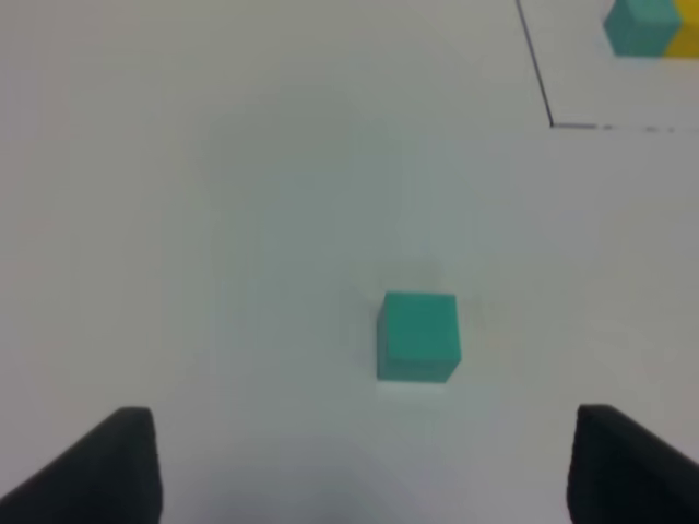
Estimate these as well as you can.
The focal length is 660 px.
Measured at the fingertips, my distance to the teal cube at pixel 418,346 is 0.233 meters.
